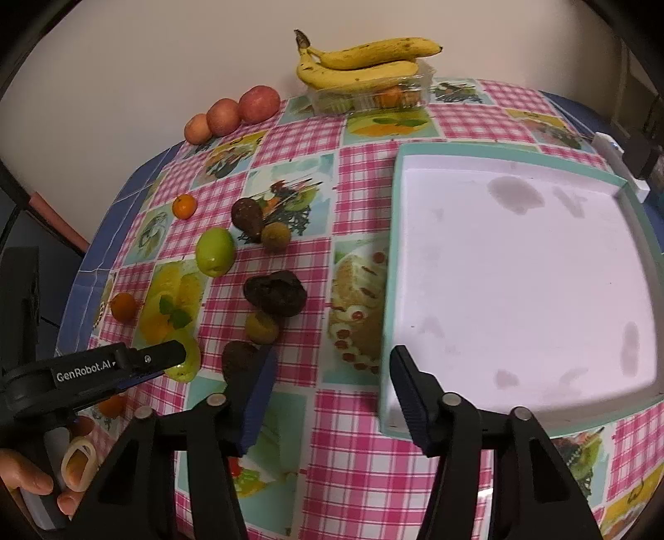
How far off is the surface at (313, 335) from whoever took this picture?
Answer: 18.1 cm
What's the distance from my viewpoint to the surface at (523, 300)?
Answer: 14.2 cm
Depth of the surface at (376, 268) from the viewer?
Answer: 19.0 cm
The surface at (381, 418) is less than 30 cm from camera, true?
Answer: yes
